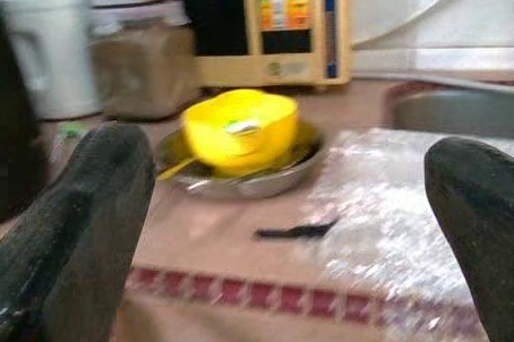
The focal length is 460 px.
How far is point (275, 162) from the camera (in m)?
0.420
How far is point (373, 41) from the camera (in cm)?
75.6
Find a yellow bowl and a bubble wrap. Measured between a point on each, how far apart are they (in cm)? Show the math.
Yellow bowl: pixel (240, 129), depth ≈ 38.3 cm
Bubble wrap: pixel (386, 242), depth ≈ 28.7 cm
Gap across the image ≈ 12.2 cm
Depth gap = 38.3 − 28.7 = 9.6 cm
Straight-line distance = √(gap across the image² + depth gap²) = √(12.2² + 9.6²) = 15.5 cm
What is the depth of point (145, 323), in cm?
32.3
